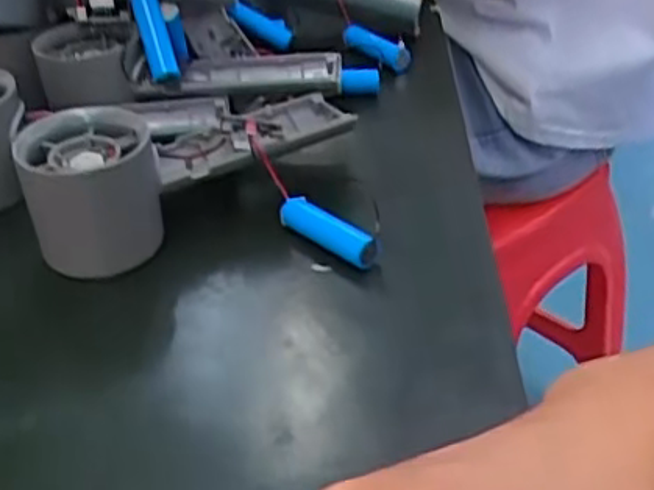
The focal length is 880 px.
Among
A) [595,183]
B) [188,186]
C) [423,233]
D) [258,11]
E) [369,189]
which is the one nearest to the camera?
[188,186]

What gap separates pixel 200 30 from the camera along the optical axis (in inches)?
18.53

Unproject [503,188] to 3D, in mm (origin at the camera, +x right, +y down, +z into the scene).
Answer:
(163, -53, 828)

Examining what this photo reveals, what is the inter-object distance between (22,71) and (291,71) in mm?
136

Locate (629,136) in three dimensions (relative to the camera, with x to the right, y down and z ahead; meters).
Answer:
(0.296, -0.106, 0.884)

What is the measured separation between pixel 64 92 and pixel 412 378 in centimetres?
24.3

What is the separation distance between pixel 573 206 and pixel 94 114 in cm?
64.2

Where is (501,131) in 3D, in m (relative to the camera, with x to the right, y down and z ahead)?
(0.150, -0.097, 0.768)

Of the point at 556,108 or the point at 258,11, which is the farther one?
the point at 556,108

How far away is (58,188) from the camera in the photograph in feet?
1.143

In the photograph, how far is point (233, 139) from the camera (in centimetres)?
39.7

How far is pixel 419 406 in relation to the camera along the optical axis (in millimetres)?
318

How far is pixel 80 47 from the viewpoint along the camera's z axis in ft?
1.460

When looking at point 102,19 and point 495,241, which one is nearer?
point 102,19

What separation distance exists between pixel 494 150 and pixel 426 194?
0.240 ft

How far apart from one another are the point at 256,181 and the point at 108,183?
0.260 feet

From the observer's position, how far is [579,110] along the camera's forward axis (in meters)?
0.790

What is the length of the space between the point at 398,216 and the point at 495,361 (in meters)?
0.449

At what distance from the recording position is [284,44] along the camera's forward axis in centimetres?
55.3

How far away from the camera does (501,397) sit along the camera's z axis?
31.3cm

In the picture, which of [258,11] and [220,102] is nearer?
[220,102]

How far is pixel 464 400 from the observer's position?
1.038ft

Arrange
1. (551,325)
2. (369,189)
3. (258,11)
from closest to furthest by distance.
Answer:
(258,11) < (369,189) < (551,325)
